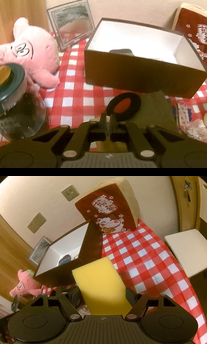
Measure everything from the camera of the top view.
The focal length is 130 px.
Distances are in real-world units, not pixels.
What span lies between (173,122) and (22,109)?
30.7cm

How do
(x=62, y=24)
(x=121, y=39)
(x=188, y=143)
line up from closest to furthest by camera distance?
(x=188, y=143), (x=62, y=24), (x=121, y=39)

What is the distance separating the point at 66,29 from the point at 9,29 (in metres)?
0.231

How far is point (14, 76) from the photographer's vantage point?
0.182m

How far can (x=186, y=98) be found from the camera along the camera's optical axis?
364mm

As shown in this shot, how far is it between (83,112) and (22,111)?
6.47 inches

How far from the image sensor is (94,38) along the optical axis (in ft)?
1.279

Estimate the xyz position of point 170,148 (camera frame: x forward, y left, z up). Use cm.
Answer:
(5.9, -3.6, -3.5)

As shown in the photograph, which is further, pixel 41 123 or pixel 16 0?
pixel 16 0

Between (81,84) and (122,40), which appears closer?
(81,84)

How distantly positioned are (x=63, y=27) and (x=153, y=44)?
37.2 cm

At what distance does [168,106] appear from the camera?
285mm

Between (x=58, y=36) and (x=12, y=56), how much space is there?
24.3 cm

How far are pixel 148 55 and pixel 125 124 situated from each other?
1.511ft

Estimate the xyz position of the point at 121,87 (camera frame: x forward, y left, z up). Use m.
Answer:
(0.374, -0.052, -0.010)

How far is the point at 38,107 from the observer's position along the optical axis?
0.761ft

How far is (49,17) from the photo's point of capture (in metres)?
0.404

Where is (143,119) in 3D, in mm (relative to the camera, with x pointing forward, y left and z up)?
(279, -89, -81)

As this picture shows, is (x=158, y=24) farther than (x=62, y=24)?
Yes

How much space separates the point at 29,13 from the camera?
0.384m

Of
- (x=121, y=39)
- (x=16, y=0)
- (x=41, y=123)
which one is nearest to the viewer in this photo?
(x=41, y=123)

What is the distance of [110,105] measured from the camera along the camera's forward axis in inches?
12.26

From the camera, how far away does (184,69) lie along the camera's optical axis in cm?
28.7
